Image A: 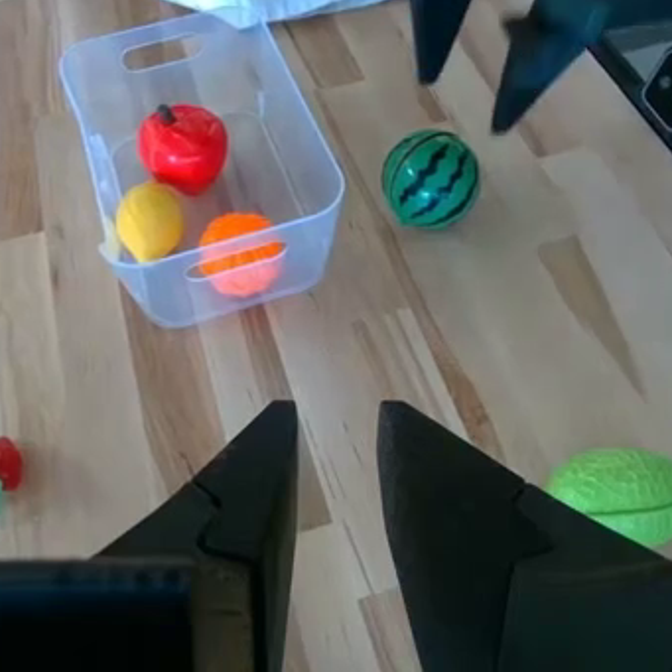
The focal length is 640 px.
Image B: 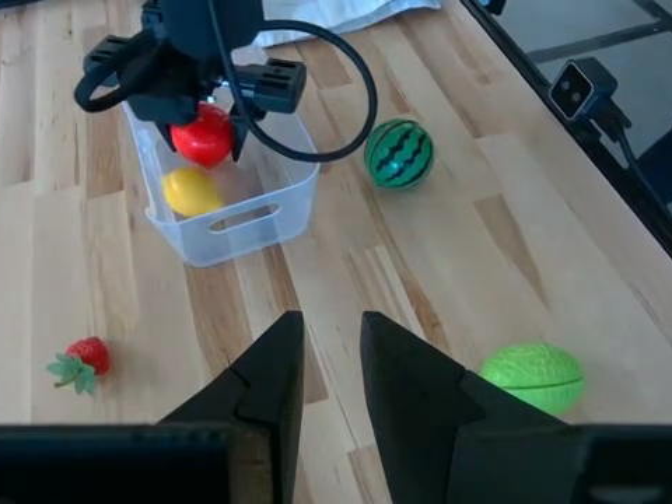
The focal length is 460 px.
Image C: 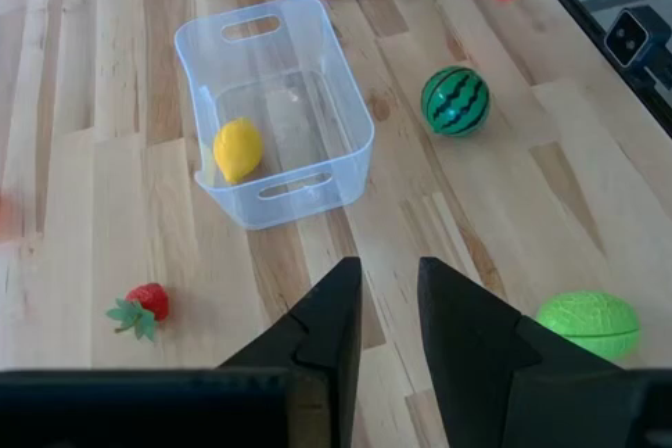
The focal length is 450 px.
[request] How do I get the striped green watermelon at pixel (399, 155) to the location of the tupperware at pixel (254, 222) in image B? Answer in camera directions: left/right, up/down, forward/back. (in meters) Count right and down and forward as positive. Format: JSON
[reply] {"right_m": -0.124, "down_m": 0.062, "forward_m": -0.032}
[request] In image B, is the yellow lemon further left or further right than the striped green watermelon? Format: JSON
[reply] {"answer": "left"}
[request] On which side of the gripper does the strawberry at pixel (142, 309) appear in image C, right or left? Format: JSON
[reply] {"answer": "left"}
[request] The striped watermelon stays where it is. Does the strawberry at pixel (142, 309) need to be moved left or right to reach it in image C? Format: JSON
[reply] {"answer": "right"}
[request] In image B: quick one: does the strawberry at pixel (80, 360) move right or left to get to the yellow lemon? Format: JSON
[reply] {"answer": "right"}
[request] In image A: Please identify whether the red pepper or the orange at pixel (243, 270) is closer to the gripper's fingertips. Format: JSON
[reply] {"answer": "orange"}
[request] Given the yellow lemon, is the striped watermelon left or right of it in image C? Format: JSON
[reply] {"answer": "right"}
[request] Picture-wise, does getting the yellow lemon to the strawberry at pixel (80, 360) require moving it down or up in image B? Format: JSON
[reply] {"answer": "down"}
